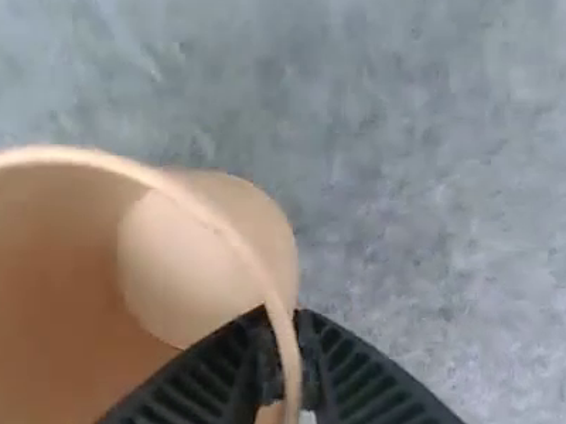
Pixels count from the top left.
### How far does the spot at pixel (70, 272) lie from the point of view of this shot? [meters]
Around 0.180 m

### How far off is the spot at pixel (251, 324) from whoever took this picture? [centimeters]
Around 12.6 cm

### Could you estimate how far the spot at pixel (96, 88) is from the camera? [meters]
Around 0.207 m

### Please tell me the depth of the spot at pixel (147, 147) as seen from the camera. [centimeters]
Around 21.0 cm

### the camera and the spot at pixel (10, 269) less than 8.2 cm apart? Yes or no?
No

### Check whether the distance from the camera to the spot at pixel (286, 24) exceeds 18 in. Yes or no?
No

